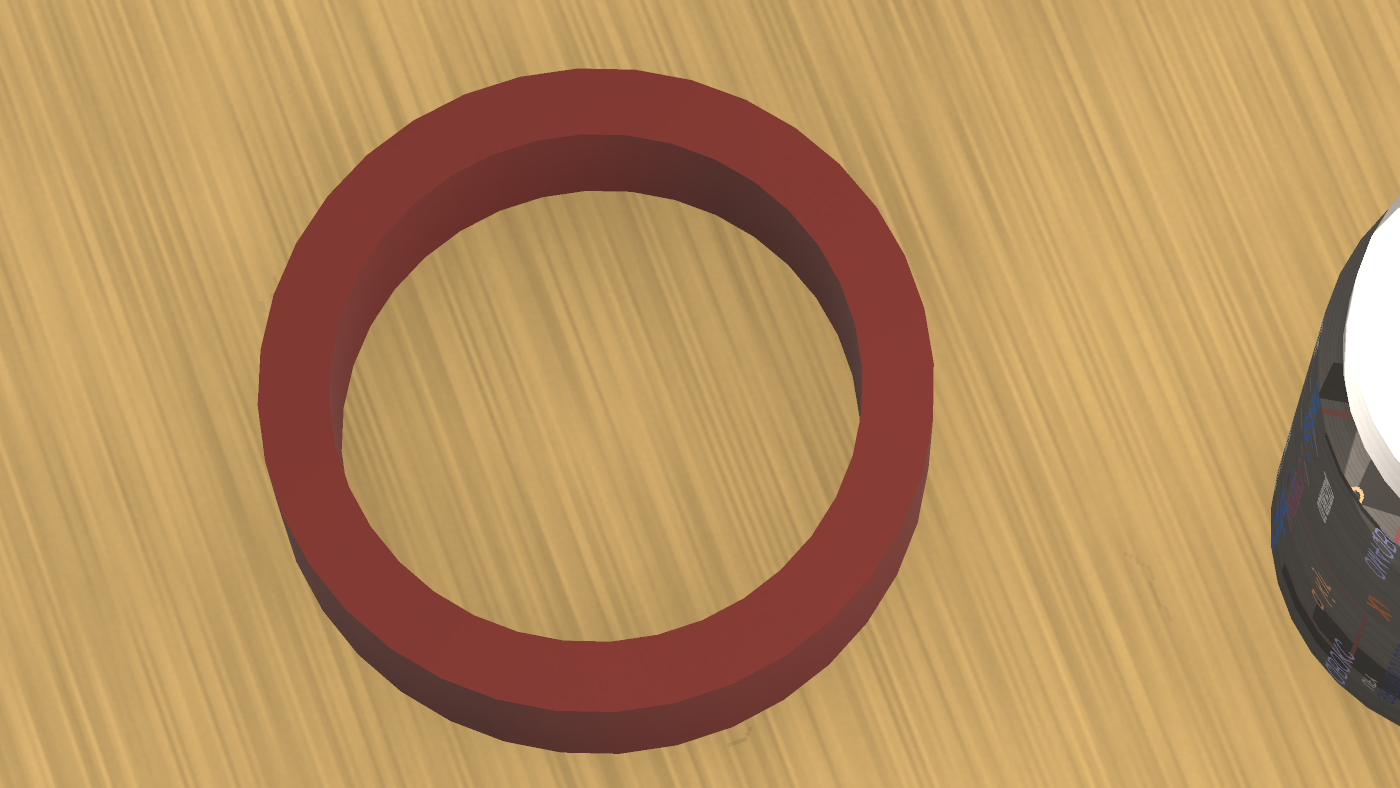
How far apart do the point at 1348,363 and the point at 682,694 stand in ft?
0.372

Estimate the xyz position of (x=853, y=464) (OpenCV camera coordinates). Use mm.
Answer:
(22, 10, 785)

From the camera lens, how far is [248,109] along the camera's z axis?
2.718 ft

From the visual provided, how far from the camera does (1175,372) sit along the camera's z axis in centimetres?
81.4

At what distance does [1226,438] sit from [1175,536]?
0.66 inches

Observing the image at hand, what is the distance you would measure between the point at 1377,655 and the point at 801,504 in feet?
0.298

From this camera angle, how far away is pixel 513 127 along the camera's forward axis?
0.802 metres

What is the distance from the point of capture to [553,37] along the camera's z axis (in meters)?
0.832

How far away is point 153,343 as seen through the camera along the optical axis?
0.817 meters

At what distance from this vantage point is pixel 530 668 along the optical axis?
2.549ft

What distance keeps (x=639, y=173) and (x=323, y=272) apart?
52 millimetres

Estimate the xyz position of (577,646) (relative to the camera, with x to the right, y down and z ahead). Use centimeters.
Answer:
(-1.7, 3.5, 77.8)

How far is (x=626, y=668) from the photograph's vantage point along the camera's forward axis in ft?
2.548

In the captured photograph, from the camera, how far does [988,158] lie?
0.825 metres

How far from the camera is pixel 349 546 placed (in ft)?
2.567

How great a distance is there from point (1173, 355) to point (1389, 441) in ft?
0.356

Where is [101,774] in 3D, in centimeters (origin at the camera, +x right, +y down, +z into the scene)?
(-8.6, 5.5, 79.8)

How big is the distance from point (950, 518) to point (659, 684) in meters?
0.057
